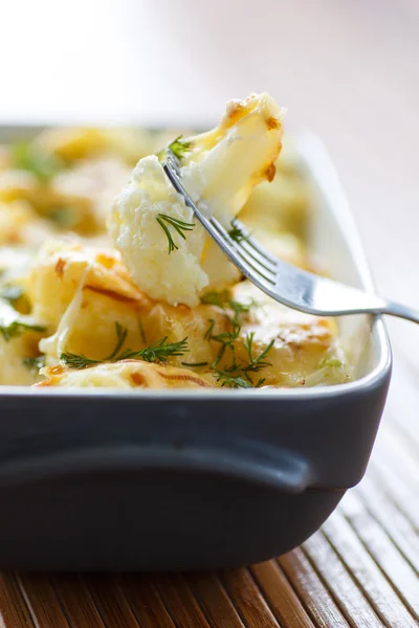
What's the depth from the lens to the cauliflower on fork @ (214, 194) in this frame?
0.321 metres

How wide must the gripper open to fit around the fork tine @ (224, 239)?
0.003 metres

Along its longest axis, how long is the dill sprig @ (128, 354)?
0.030 metres

